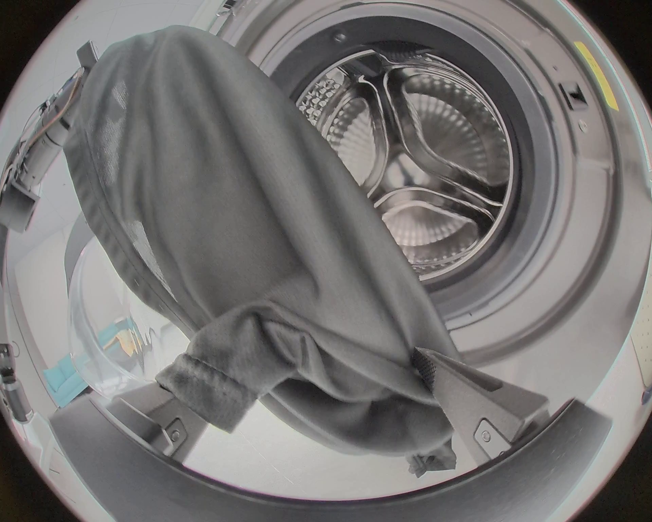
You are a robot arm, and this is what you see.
The surface at (427, 282) and the surface at (335, 143): which one is nearer to the camera? -> the surface at (427, 282)
How far back from the lens is the surface at (367, 181) in centimeters? Spell it out. -> forty centimetres
Find the distance between the surface at (464, 171) and the camera. Answer in centimeters. Spell it out. -> twenty-eight centimetres
How far back is the surface at (363, 160) relative to the surface at (454, 307), as seen by the camera in centimeters? Spell it out. -> twenty-five centimetres
How far into the scene is the surface at (420, 253), counting from the camera in centimeters? Spell it out. -> forty-one centimetres
Using depth, how far is the surface at (367, 181) from the surface at (363, 160) in centimeters? Spell it out. -> five centimetres
